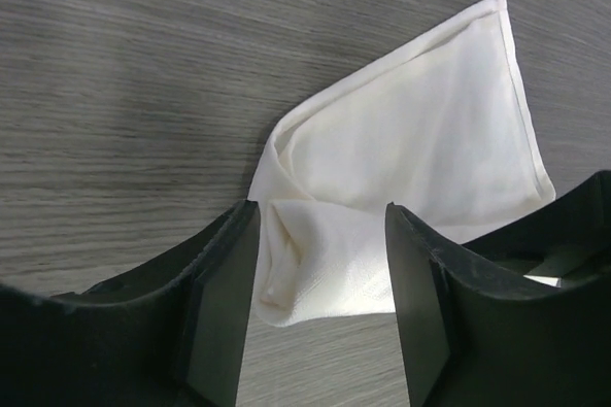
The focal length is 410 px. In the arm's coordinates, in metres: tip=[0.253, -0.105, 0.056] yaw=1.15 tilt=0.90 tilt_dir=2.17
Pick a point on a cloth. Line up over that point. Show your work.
Cloth: at (427, 131)
Going straight down, the gripper lands at: (274, 192)
Offset right in the image ≈ 0.102 m
Offset up in the image ≈ 0.022 m
Image right, in the arm's axes = (cos(yaw), sin(yaw)) = (cos(1.15), sin(1.15)) = (0.408, 0.913)
Image up, in the arm's axes = (-sin(yaw), cos(yaw)) = (-0.913, 0.408)
Move = offset right × image right + offset up × image up = 0.102 × (0.408, 0.913) + 0.022 × (-0.913, 0.408) = (0.022, 0.102) m
Target = tip + move = (0.253, -0.105) + (0.022, 0.102) = (0.275, -0.003) m
Length of the move = √(0.022² + 0.102²) = 0.104 m
Lined up already (within 0.02 m)? 0.104 ≥ 0.02, so no
